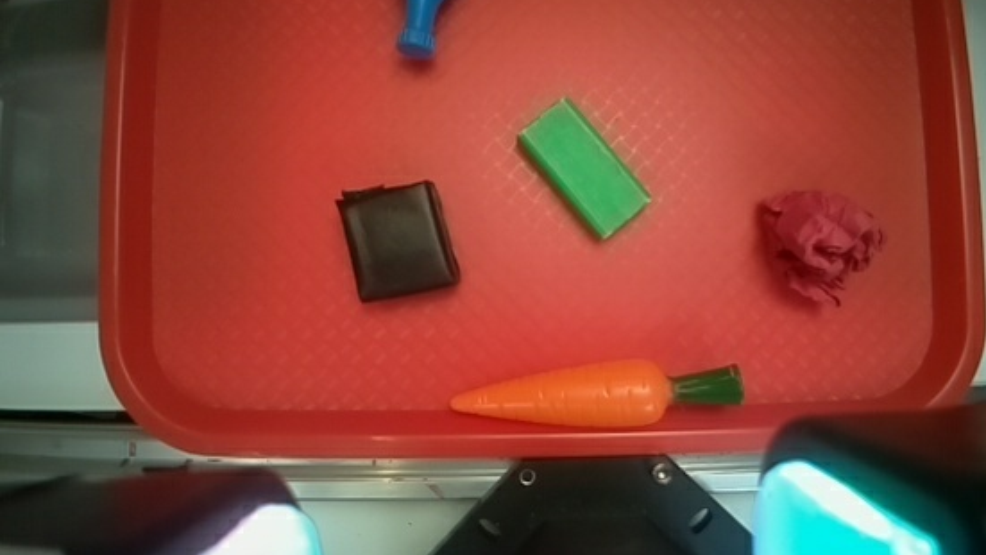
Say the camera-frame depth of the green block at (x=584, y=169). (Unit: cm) 25.9
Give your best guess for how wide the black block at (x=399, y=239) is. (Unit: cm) 4.4
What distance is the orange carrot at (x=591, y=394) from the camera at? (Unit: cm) 25.5
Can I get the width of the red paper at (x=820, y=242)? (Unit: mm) 49
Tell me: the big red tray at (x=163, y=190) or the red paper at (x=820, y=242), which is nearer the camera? red paper
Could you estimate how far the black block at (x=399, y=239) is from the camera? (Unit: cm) 25.8
